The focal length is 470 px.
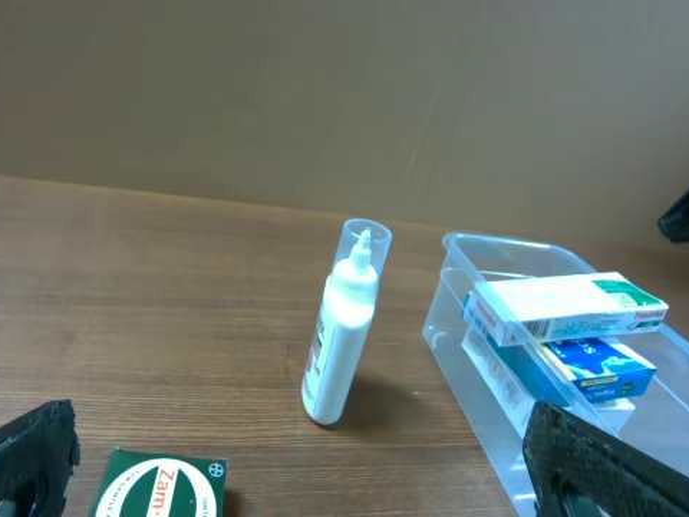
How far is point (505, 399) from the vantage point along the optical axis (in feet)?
1.062

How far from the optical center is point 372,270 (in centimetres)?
28.1

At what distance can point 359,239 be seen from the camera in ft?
0.903

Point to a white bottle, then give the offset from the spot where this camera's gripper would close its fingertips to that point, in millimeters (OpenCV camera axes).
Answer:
[338, 338], offset (5, 13, 182)

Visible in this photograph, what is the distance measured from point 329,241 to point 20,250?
0.318 m

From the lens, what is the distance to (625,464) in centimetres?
7.2

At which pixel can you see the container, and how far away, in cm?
[474, 365], 35.6 cm

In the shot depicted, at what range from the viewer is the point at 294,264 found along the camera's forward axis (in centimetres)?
49.1

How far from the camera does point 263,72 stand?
52.0cm

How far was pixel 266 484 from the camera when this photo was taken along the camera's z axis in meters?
0.267

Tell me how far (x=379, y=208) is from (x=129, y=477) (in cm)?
48.8

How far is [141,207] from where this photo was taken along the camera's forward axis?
520 mm

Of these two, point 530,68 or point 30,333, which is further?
point 530,68

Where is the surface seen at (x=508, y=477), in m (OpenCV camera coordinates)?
(0.106, 0.142, 0.310)

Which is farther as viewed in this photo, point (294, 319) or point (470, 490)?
point (294, 319)

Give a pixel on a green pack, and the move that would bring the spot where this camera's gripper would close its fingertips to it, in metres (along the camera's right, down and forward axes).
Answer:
[162,487], offset (-0.080, 0.079, 0.126)

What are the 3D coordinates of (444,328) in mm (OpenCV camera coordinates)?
(83, 58, 400)

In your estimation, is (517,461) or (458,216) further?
(458,216)

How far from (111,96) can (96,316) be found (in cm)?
27.6

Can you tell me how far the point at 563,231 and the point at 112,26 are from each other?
67.0cm
